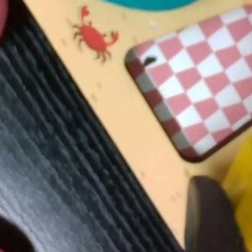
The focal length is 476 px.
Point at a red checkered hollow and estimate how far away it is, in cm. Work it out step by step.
Location: (215, 80)
Edges: (187, 27), (247, 126)
Size in pixels = √((247 - 187)² + (126 - 27)²) = 116 px
Real size ≈ 2.9 cm
Depth = focal length × real size / size in pixels = 476 × 2.9 / 116 = 11.9 cm
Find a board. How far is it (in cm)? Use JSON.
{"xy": [48, 20], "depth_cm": 11.5}
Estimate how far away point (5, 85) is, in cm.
12.7
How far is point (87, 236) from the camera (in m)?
0.137
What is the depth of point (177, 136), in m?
0.122
